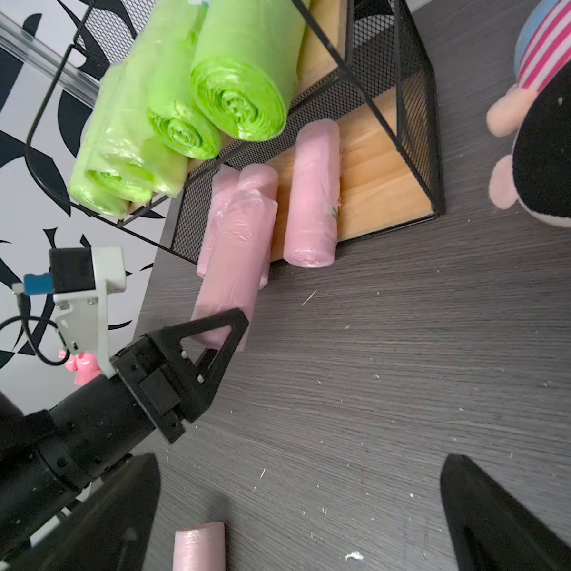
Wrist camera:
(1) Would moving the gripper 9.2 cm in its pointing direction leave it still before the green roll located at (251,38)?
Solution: yes
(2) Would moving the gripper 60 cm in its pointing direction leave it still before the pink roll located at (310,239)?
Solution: no
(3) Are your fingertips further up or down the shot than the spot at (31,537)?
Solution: up
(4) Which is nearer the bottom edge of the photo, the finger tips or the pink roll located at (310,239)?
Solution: the finger tips
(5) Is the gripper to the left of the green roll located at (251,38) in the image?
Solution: no
